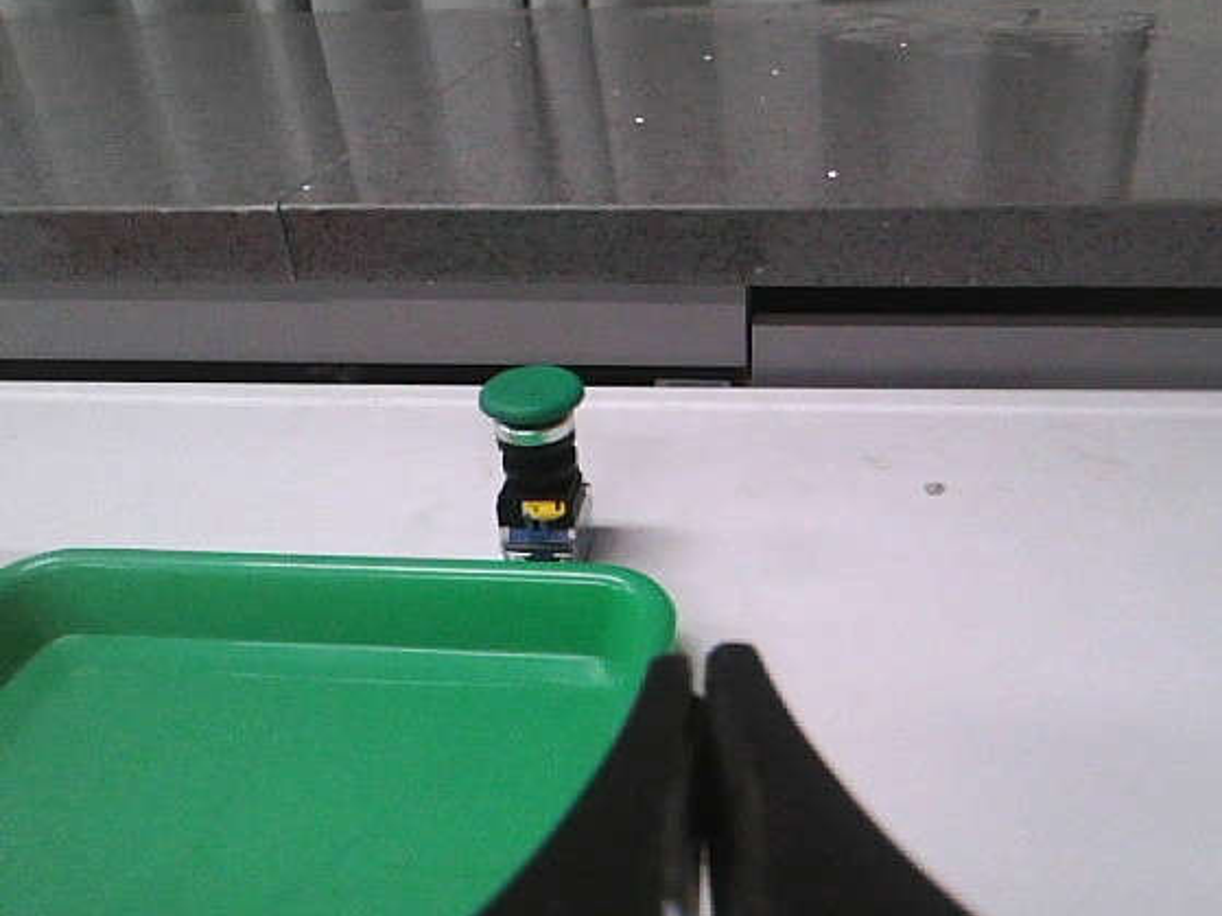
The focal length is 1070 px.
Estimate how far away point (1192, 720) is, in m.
0.344
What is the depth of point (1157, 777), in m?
0.325
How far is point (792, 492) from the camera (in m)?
0.466
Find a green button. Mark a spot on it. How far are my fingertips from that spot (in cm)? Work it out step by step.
Where the fingertips would meet: pixel (720, 733), depth: about 11.7 cm
Green button: pixel (532, 396), depth: about 38.7 cm
Forward = object depth - fingertip depth = 38.7 - 11.7 = 27.0 cm
Right of the fingertips: about -6.1 cm
Down from the fingertips: about -4.7 cm
Total distance = sqrt(forward^2 + right^2 + down^2) = sqrt(27.0^2 + (-6.1)^2 + (-4.7)^2) = 28.1 cm
